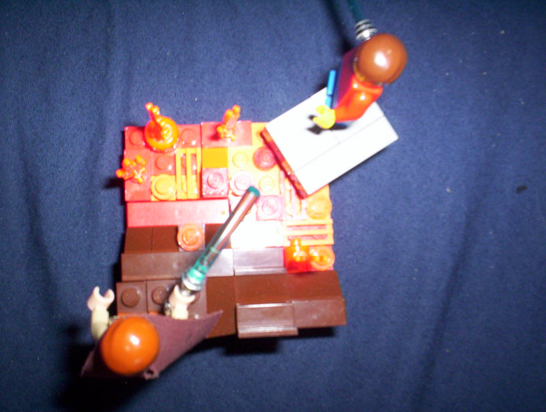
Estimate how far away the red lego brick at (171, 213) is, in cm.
19.3
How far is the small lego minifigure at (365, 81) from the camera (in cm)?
16.2
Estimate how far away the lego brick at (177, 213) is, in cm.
19.3
